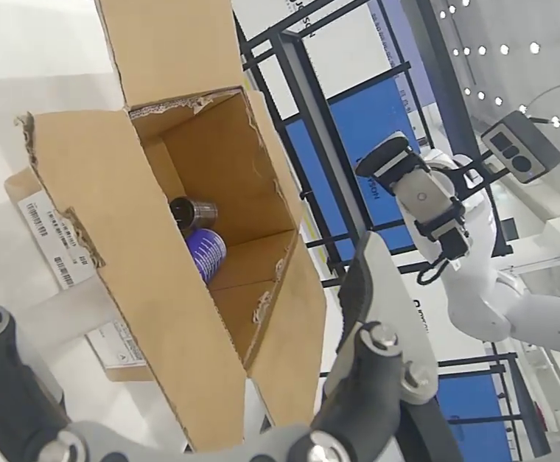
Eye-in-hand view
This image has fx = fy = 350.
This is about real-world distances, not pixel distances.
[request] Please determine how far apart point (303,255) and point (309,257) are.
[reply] 31 mm.
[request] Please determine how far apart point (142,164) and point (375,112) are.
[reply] 3063 mm.
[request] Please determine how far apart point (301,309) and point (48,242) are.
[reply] 300 mm.
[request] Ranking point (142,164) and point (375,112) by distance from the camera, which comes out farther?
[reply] Point (375,112).
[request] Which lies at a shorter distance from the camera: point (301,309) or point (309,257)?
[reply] Point (301,309).
